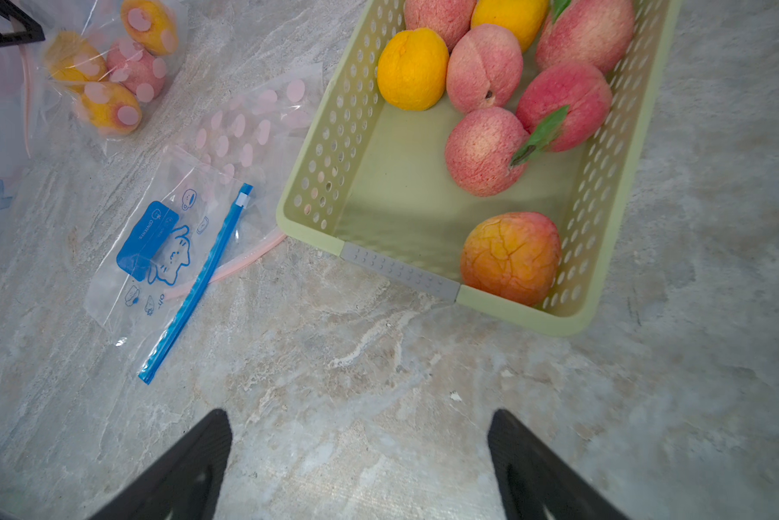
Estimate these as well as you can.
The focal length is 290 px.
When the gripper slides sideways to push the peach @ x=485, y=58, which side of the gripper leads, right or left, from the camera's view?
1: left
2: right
2
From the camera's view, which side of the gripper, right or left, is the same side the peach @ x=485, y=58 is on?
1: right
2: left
1
